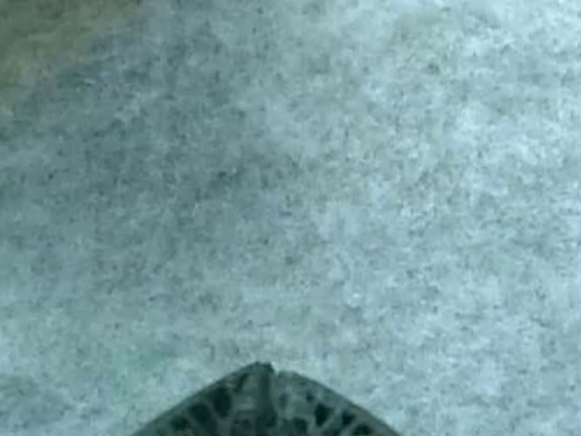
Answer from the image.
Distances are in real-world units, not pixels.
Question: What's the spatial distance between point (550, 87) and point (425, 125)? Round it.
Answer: about 0.03 m

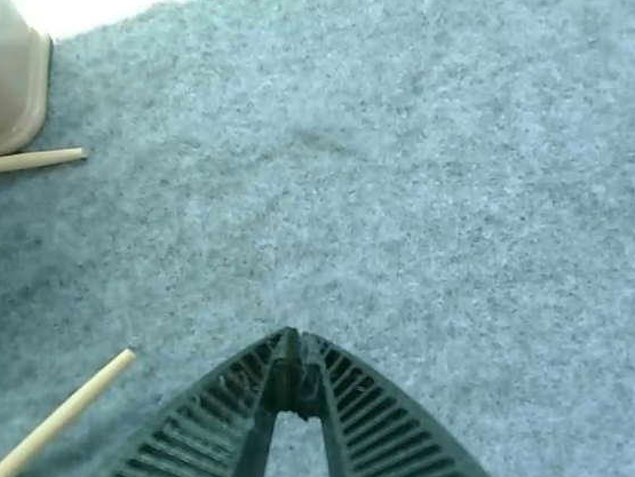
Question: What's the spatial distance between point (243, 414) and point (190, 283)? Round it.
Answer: about 0.09 m

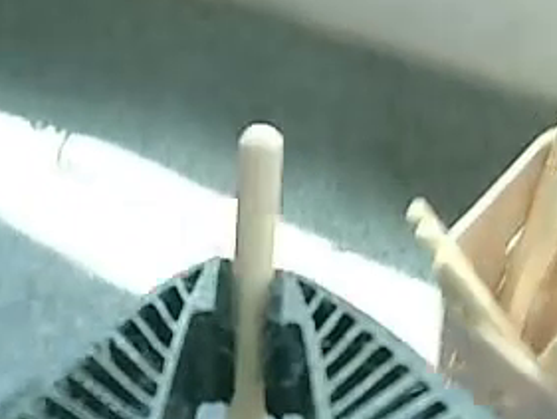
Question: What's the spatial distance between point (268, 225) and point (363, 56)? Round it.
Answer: about 0.40 m

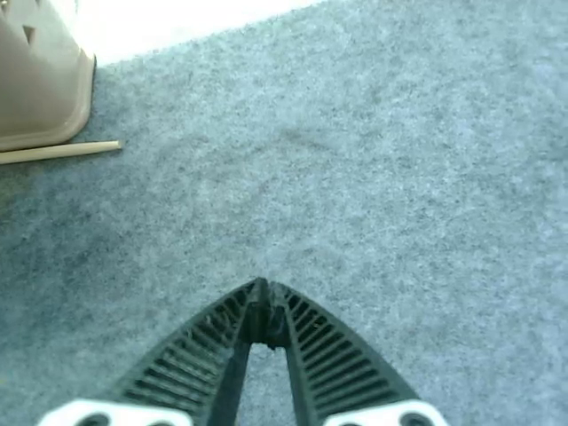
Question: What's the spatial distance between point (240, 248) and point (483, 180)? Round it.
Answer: about 0.12 m

